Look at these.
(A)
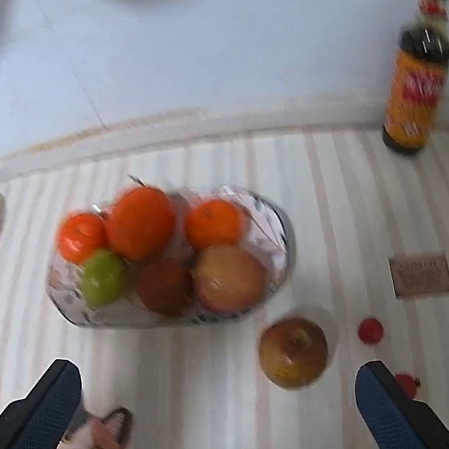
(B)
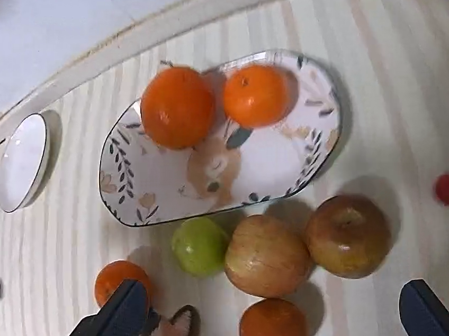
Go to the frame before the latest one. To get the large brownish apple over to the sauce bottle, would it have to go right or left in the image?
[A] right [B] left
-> [A] right
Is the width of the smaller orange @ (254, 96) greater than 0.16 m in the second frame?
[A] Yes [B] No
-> [B] No
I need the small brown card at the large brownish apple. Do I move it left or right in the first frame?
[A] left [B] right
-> [A] left
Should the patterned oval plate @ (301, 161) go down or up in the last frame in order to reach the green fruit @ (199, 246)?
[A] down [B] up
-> [A] down
